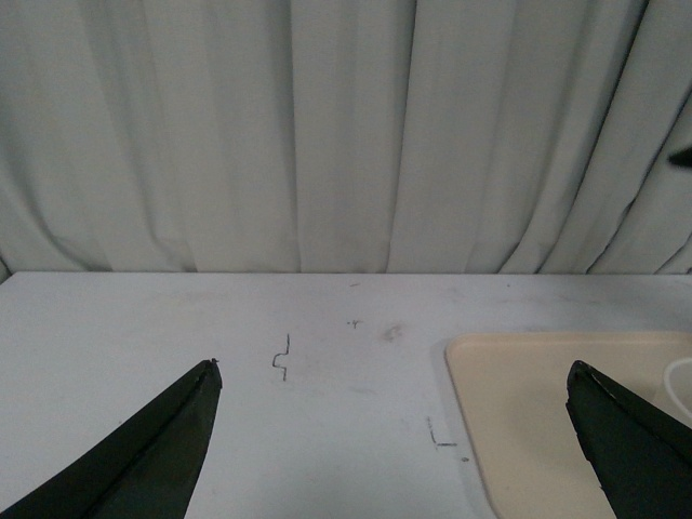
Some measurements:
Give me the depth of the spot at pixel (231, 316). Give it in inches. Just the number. 20.6
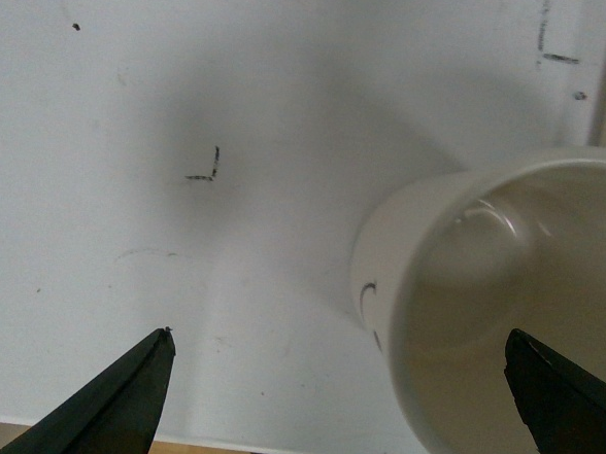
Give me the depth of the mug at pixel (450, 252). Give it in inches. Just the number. 7.3
